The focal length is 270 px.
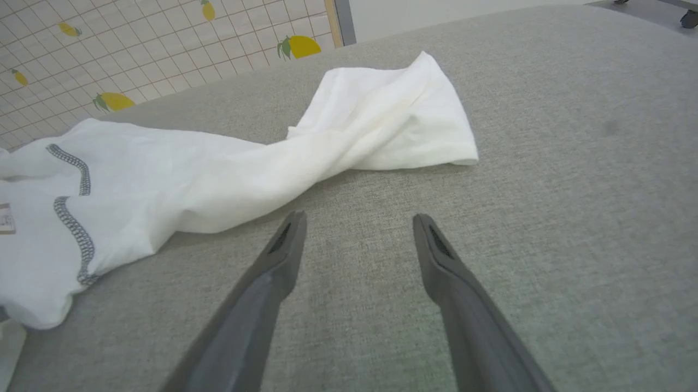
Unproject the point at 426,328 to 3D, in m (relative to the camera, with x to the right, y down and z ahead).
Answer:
(0.027, 0.047, 0.095)

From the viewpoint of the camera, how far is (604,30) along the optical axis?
23.0 centimetres

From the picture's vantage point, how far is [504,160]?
0.463ft

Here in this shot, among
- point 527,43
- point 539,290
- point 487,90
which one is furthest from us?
point 527,43

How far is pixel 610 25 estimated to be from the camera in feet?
0.777

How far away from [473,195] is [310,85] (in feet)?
0.546

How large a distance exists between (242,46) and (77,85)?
19.65 inches

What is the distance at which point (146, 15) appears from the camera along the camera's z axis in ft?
2.087

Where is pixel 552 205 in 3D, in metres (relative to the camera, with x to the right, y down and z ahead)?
(0.092, 0.004, 0.120)

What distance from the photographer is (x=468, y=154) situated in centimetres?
13.5

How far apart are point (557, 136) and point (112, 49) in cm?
97.9

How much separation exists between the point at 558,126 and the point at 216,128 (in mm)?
233

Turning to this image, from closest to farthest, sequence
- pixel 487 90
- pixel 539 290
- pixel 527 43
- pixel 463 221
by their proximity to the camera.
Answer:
pixel 539 290
pixel 463 221
pixel 487 90
pixel 527 43

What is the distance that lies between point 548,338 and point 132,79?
40.07 inches

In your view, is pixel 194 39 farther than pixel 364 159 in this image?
Yes

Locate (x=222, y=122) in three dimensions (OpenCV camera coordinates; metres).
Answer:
(-0.103, -0.059, 0.216)

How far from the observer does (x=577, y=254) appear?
0.105 m

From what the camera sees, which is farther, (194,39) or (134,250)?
(194,39)

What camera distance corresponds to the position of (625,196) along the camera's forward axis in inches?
4.69

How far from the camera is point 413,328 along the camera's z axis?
0.096 meters

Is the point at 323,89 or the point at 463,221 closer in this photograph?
the point at 463,221

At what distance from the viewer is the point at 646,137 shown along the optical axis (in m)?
0.140

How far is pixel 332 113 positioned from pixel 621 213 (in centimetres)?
15.9
